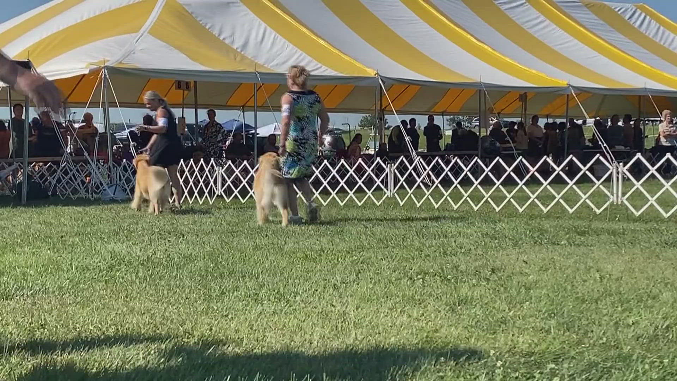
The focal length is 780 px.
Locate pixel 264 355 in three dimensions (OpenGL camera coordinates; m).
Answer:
(-0.28, -0.64, -3.01)

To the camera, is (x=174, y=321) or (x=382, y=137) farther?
(x=382, y=137)

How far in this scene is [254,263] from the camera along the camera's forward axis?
4977 mm

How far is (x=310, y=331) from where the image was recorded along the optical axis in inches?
131

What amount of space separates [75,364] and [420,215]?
17.7ft

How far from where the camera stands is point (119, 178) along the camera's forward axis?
10680 mm

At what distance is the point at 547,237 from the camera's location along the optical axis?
6.20 meters

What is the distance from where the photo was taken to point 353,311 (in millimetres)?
3689

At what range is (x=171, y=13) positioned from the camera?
1123cm

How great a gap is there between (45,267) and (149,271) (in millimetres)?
684

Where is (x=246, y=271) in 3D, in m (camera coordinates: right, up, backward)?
(-0.56, -0.49, -4.72)

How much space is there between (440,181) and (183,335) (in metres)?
8.92

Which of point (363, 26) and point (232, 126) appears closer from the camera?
point (363, 26)

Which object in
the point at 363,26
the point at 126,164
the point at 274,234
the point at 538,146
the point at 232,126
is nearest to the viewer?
the point at 274,234

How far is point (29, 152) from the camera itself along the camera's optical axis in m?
11.6

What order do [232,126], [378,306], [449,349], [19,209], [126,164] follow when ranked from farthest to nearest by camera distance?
1. [232,126]
2. [126,164]
3. [19,209]
4. [378,306]
5. [449,349]

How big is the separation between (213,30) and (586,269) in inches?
307

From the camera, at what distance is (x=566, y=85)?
1187cm

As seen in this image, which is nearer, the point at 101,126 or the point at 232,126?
the point at 101,126

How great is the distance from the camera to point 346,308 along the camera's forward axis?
3.75 metres

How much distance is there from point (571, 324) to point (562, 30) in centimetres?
1287

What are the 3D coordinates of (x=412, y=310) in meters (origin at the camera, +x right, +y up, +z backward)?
(0.35, -0.58, -3.73)

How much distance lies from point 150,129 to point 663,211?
5365mm
